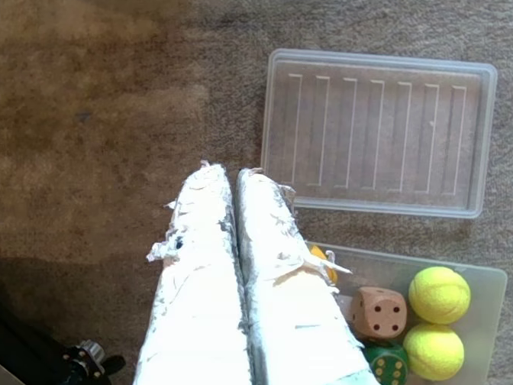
Q1. How long would the lid at [379, 121] be if I held it up to a ruler? Measure in centimetres. Answer in JSON.
A1. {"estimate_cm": 27.6}

